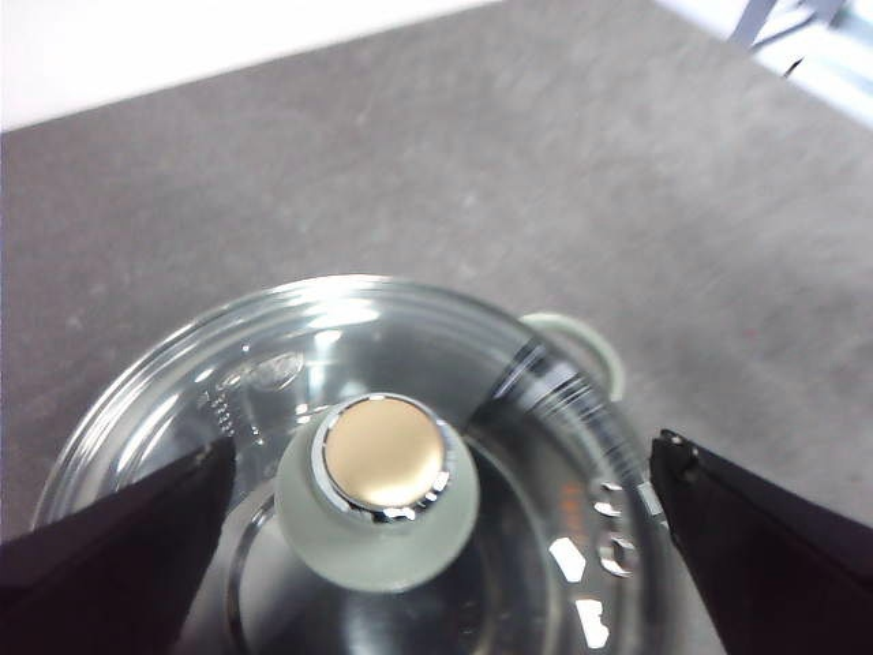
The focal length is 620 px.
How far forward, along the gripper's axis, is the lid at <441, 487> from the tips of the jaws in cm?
5.9 cm
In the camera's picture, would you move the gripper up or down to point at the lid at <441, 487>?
Down
